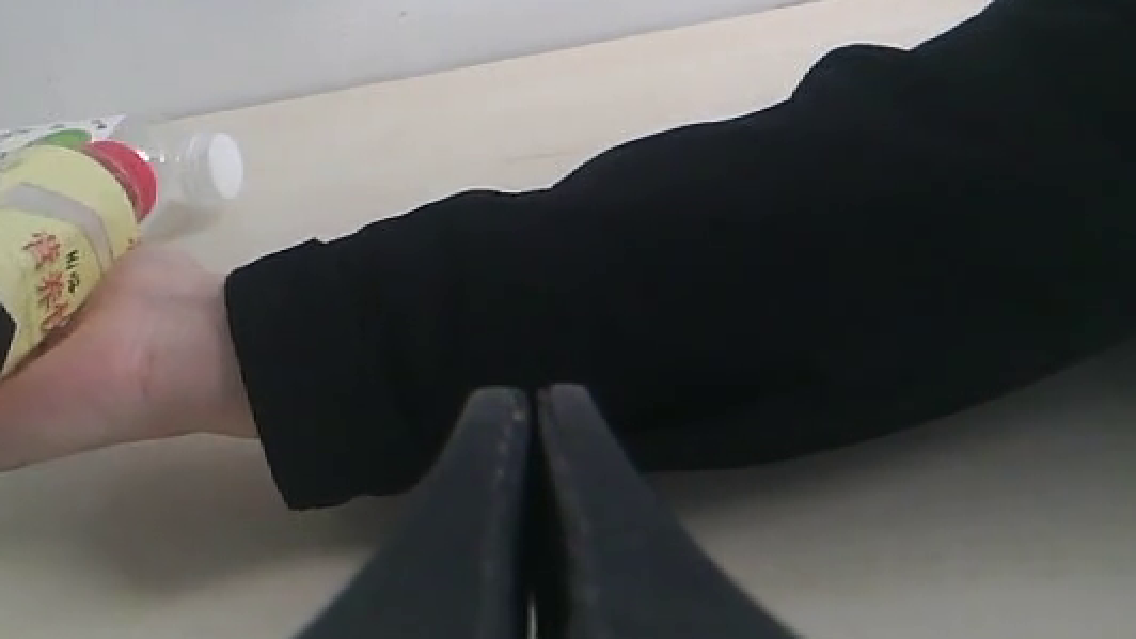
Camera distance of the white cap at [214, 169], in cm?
55.8 centimetres.
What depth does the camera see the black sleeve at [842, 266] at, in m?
I'd say 0.291 metres.
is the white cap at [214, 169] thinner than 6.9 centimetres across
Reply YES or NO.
YES
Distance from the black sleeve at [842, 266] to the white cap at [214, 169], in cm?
It's about 36.7 centimetres.
